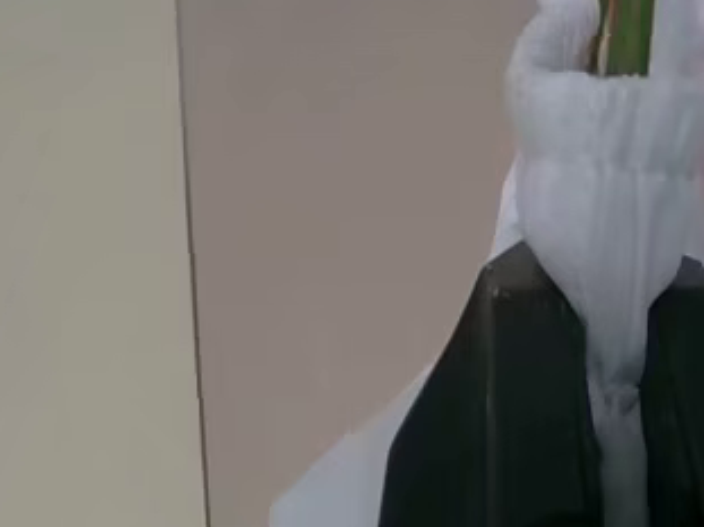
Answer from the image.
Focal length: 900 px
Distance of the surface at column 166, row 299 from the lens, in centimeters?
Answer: 34.8 centimeters, roughly.
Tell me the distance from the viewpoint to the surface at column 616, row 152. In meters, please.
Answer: About 0.070 meters.
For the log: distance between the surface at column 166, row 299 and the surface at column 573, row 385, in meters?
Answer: Around 0.296 meters.
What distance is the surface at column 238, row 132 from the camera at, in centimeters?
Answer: Its depth is about 36.1 centimeters.
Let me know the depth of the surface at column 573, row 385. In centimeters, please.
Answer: Roughly 6.4 centimeters from the viewpoint.
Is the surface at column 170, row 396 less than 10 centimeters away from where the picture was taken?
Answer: No.
